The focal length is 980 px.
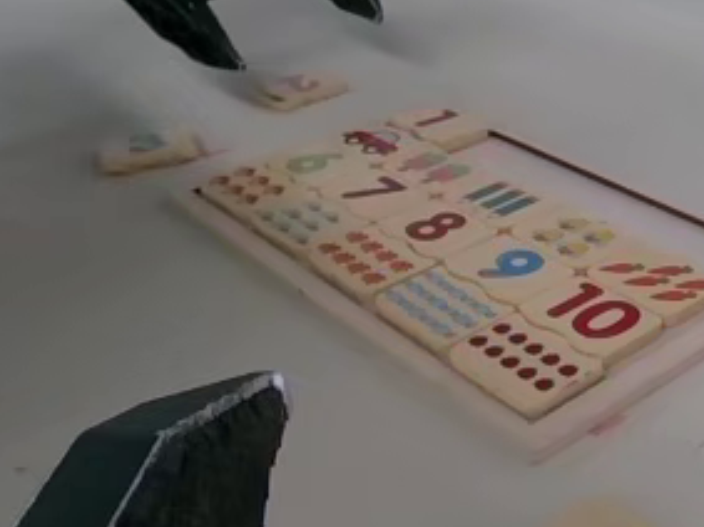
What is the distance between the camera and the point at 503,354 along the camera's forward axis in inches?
10.88

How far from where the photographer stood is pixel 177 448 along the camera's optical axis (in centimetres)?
7.8

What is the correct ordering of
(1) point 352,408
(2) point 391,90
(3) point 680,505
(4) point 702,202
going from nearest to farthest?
1. (3) point 680,505
2. (1) point 352,408
3. (4) point 702,202
4. (2) point 391,90

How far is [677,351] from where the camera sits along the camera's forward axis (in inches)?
10.61

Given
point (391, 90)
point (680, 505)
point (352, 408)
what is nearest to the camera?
point (680, 505)

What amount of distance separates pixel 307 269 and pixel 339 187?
5.7cm

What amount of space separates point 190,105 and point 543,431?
28.6 cm

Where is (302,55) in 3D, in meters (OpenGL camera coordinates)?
(-0.026, 0.109, -0.521)

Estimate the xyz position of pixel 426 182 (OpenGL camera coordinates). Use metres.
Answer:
(0.029, 0.032, -0.376)

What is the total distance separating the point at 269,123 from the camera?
448mm

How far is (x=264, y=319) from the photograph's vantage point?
314mm

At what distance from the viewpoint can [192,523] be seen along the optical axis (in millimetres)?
79

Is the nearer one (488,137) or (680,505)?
(680,505)

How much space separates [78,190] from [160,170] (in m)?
0.033

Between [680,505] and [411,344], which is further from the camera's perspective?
[411,344]

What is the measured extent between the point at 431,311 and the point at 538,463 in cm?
7.3

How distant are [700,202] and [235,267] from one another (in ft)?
0.564

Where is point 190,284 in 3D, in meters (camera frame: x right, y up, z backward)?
(-0.054, -0.007, -0.337)

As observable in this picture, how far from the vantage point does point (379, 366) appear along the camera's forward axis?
0.932ft

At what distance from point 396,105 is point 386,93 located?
0.051 feet

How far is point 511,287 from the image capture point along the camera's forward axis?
12.02 inches

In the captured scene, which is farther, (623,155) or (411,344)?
(623,155)

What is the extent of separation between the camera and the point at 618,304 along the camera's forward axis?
0.952ft
